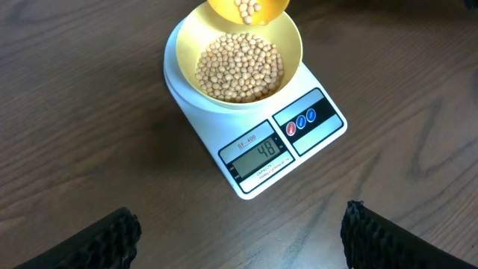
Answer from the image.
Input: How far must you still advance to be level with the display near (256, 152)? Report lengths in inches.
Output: 6.3
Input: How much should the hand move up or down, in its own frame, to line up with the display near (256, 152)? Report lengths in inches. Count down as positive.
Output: 2.5
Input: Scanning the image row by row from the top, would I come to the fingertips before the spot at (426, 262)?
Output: Yes
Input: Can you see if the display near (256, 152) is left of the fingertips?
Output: No
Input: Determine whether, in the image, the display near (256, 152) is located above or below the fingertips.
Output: Above
